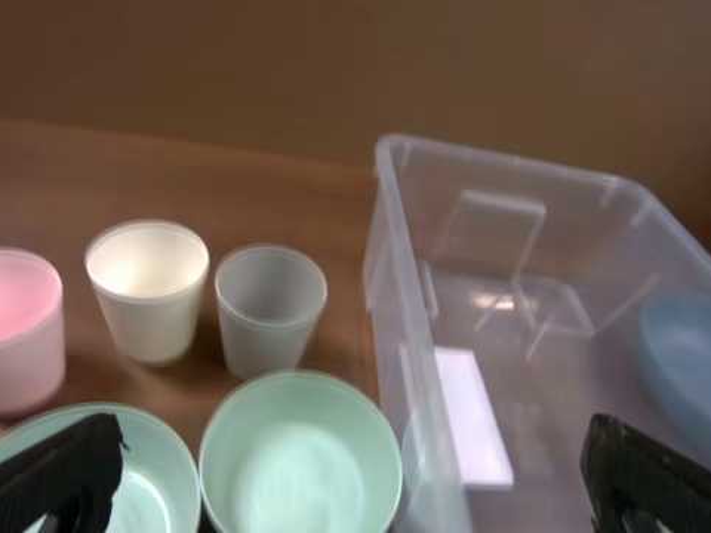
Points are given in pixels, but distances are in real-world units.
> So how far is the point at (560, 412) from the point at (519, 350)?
Best guess: 6.7 centimeters.
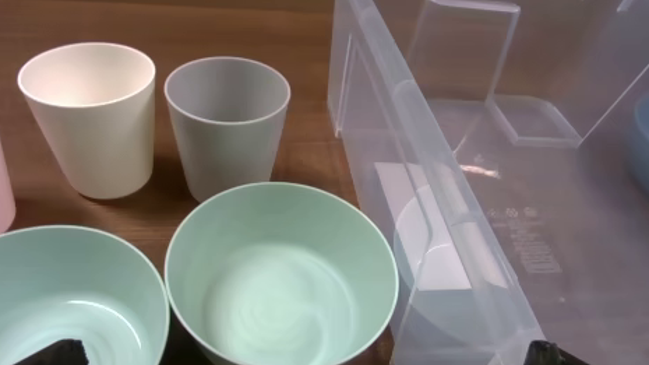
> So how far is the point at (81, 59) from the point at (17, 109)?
Best guess: 11.9 centimeters.
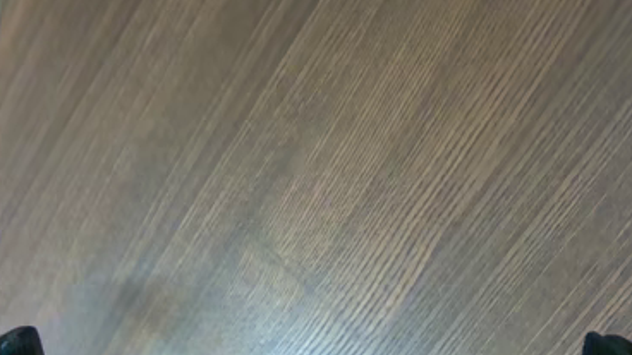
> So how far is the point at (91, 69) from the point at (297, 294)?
Best guess: 22.6 centimeters.
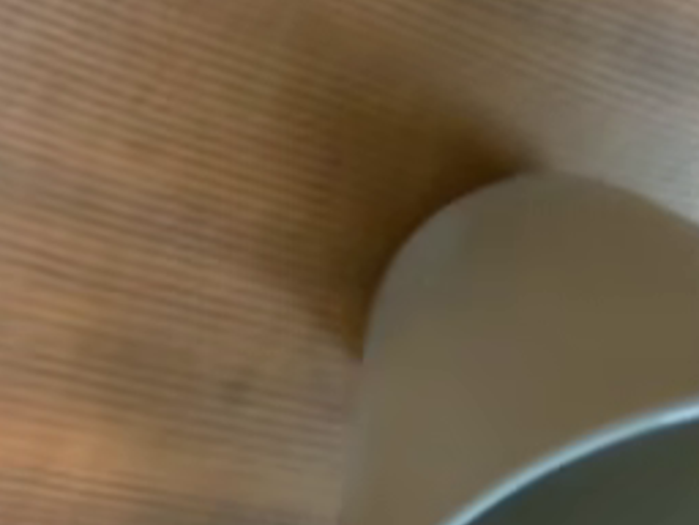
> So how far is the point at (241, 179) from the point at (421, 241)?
Best guess: 3.1 centimeters.
